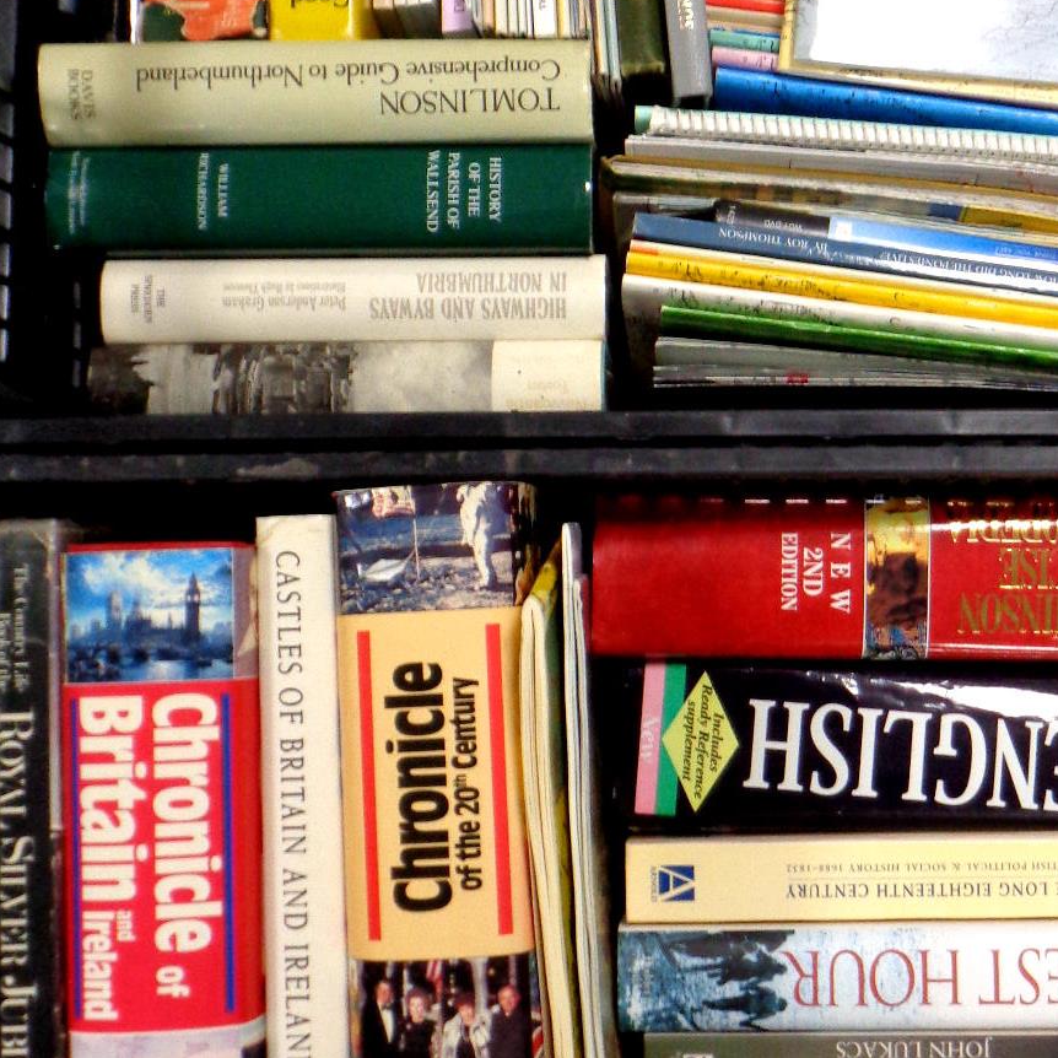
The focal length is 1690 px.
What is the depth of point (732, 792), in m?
0.670
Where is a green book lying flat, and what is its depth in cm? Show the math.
Pixel: (323, 200)
Edge pixels: (48, 200), (588, 195)
Size in the image = sqrt((588 - 48)^2 + (200 - 195)^2) = 540 px
Physical size ≈ 20.6 cm
Depth = focal length * physical size / size in the image = 1690 * 20.6 / 540 = 64.5 cm
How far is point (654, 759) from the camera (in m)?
0.670
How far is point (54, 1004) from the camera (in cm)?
61.4
